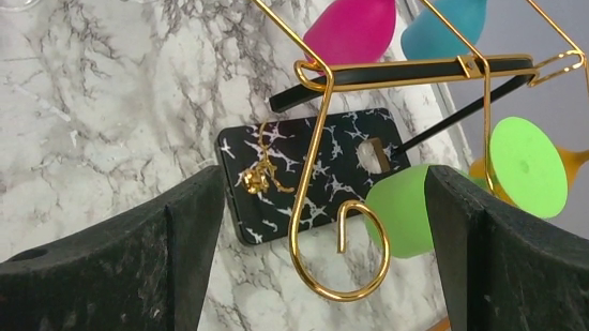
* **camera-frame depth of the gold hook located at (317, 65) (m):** 0.265
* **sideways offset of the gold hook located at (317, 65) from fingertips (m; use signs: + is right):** -0.008
